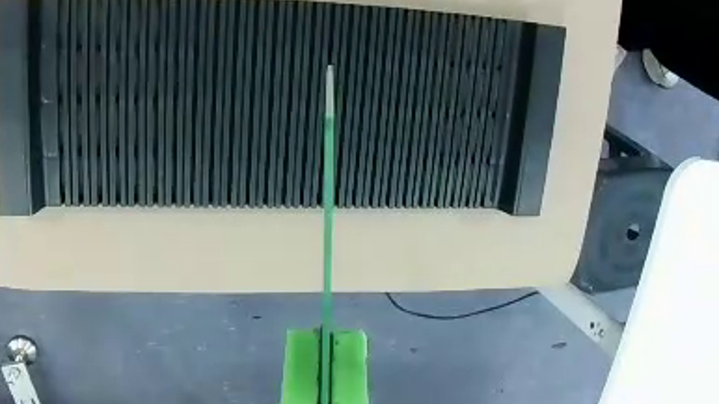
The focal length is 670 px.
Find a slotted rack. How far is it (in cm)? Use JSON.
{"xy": [278, 108], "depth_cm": 55.2}
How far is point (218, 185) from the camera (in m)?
0.56
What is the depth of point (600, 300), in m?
1.68
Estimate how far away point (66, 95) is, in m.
0.51
